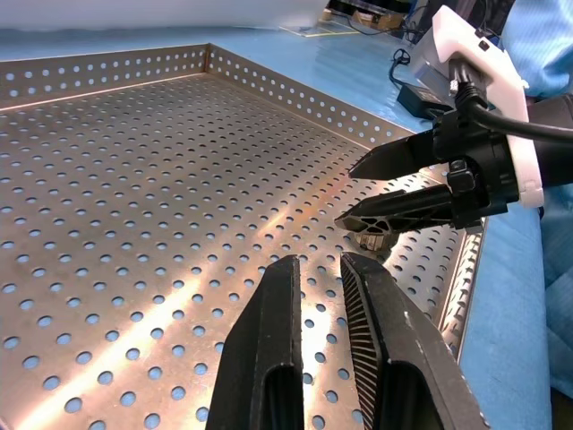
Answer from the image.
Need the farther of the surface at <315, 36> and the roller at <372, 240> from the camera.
The surface at <315, 36>.
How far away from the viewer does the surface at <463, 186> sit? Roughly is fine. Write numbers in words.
One hundred ninety-six millimetres.
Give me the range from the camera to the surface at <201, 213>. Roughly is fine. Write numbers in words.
Two hundred seventy millimetres.
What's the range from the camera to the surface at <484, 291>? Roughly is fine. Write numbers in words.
Two hundred ninety-three millimetres.
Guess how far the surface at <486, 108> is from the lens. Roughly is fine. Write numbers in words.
One hundred fifty-seven millimetres.
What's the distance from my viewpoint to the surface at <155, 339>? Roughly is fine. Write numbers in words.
One hundred eighty-two millimetres.
